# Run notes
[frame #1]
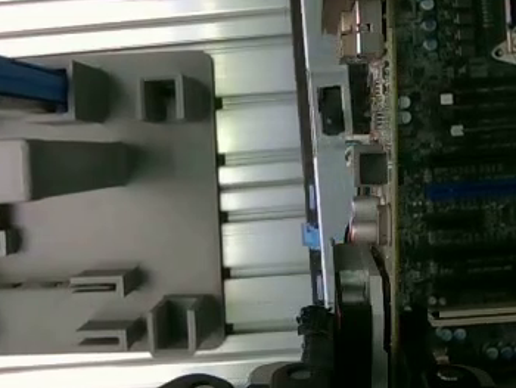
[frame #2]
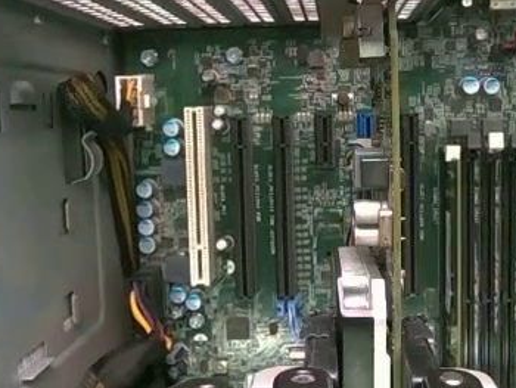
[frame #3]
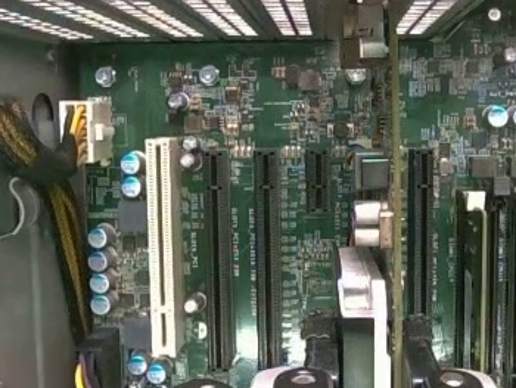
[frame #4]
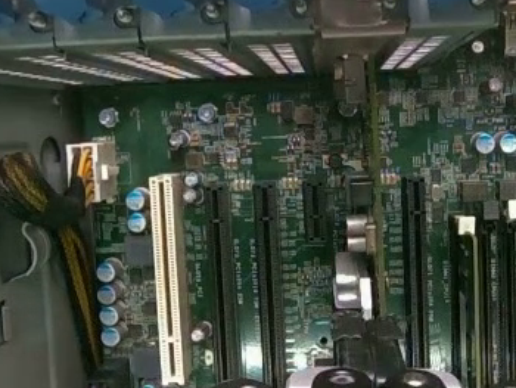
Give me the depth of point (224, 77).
23.7 centimetres.
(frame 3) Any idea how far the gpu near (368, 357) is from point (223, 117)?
13.1 centimetres.
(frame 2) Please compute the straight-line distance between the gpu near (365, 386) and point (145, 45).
21.1 centimetres.
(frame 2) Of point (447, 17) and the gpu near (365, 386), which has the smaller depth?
The gpu near (365, 386).
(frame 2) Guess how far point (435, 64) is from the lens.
27.0 centimetres.
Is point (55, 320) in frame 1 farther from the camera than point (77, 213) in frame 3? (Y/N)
Y.
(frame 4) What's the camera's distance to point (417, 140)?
23.6 centimetres.
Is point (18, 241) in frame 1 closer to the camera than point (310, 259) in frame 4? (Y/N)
N.
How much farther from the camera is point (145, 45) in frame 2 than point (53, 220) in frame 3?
5.7 centimetres.
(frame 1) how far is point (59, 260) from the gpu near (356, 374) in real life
33.3 centimetres.
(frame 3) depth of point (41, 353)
23.0 centimetres.
